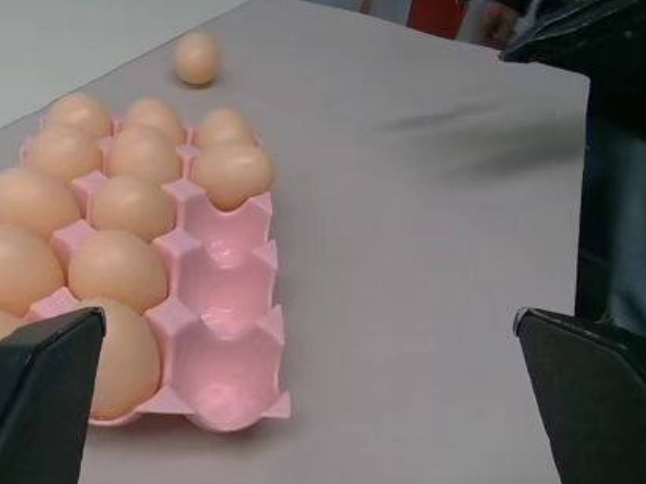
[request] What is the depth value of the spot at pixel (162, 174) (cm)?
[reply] ~32.5 centimeters
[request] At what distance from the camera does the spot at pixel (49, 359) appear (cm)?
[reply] ~7.5 centimeters
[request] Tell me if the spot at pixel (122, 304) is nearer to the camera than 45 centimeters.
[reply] yep
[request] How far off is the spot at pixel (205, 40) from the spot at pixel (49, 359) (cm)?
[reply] ~47.0 centimeters
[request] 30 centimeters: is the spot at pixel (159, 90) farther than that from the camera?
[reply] yep
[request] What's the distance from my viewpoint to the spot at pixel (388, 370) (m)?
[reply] ~0.286 meters
